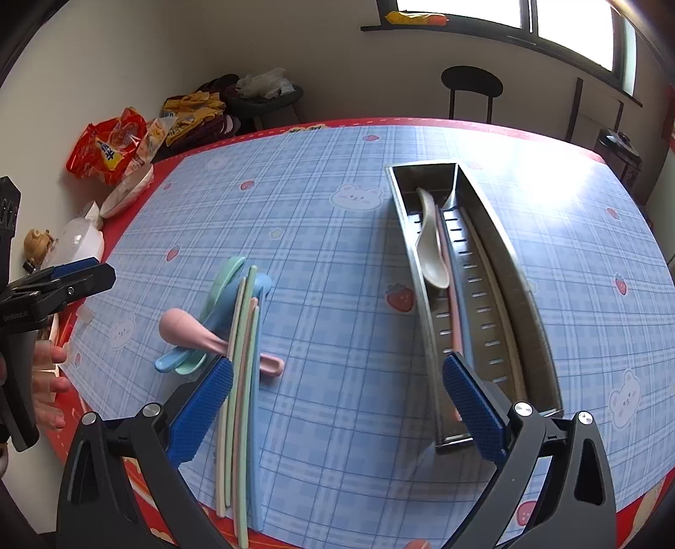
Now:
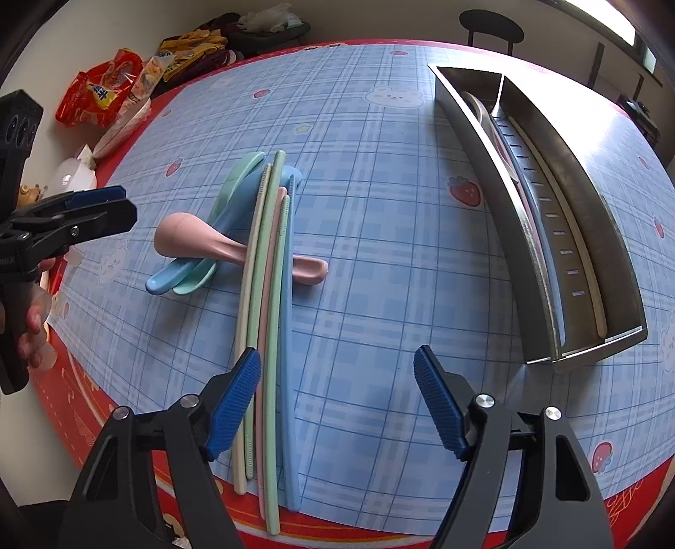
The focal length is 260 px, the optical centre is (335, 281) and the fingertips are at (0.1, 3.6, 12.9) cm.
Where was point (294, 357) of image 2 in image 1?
[259, 425]
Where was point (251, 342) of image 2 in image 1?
[230, 412]
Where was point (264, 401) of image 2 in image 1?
[238, 453]
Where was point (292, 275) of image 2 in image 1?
[259, 368]
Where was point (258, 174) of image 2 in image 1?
[237, 284]
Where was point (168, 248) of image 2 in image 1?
[171, 338]
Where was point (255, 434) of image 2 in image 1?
[232, 475]
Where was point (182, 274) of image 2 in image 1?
[181, 359]
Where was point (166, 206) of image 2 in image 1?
[167, 291]
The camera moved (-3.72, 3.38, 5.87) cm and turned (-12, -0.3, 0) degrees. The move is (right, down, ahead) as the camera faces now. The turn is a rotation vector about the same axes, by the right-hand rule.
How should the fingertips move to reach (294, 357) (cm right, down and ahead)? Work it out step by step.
Match in image 1: (259, 425)
Lens distortion: too large to triangulate
Depth ≈ 14.8 cm
Right of the camera ≈ -2.4 cm
Down from the camera ≈ 4.5 cm
Offset = (right, down, depth) − fingertips = (-2.4, 4.5, 14.8) − (0.1, 3.6, 12.9) = (-2.5, 0.9, 1.9) cm
Between the fingers? no
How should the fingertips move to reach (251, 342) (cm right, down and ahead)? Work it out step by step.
Match in image 1: (230, 412)
Lens distortion: too large to triangulate
Depth ≈ 14.1 cm
Right of the camera ≈ -4.8 cm
Down from the camera ≈ 3.5 cm
Offset = (right, down, depth) − fingertips = (-4.8, 3.5, 14.1) − (0.1, 3.6, 12.9) = (-4.9, -0.1, 1.2) cm
Between the fingers? maybe
